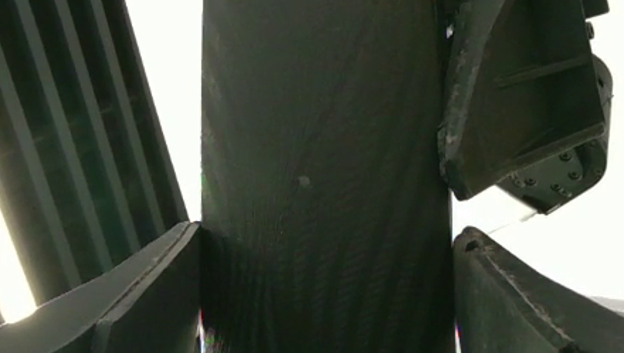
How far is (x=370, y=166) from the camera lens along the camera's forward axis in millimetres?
136

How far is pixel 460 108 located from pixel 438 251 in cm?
3.6

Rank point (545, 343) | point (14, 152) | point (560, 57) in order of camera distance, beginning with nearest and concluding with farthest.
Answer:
point (545, 343)
point (560, 57)
point (14, 152)

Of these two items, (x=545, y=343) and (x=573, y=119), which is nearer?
(x=545, y=343)

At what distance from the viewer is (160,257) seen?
11.6cm

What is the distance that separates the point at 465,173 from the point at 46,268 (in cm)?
354.1

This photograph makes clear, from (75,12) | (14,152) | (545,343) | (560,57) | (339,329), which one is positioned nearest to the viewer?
(545,343)

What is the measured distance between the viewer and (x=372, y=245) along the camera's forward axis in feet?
0.440

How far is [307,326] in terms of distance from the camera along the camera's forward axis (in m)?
0.134

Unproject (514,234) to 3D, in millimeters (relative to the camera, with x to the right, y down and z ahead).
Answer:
(276, 79, 825)

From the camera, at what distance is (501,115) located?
16.7cm

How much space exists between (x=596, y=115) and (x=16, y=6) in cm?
335.4

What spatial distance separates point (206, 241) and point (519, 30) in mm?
108

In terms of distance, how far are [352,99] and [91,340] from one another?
0.257 feet

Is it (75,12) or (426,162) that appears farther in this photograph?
(75,12)

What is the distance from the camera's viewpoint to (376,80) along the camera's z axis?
0.138 m

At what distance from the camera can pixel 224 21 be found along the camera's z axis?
142mm

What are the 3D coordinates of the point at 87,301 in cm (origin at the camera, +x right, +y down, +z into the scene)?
(-3.4, 1.9, 9.5)

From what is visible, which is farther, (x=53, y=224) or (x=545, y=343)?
(x=53, y=224)

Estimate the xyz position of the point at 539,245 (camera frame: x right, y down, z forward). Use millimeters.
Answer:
(307, 93, 815)

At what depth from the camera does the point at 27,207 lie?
10.513ft

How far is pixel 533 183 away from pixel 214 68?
0.223 m

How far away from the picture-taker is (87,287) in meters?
0.101
